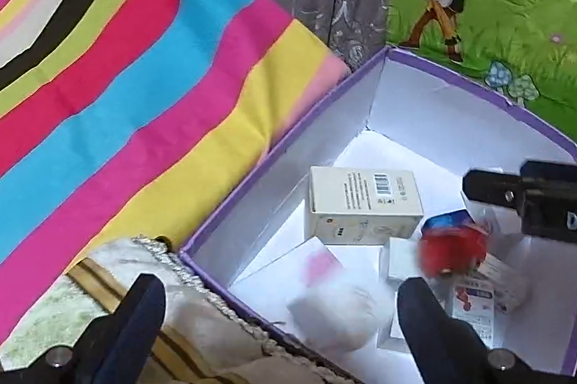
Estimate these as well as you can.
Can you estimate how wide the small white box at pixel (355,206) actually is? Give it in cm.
6.6 cm

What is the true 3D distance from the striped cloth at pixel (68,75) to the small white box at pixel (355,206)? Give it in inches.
11.1 in

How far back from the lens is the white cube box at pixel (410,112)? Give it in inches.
15.9 in

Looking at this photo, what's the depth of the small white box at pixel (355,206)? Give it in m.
0.313 m

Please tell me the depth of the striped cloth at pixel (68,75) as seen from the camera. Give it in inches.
12.2 in

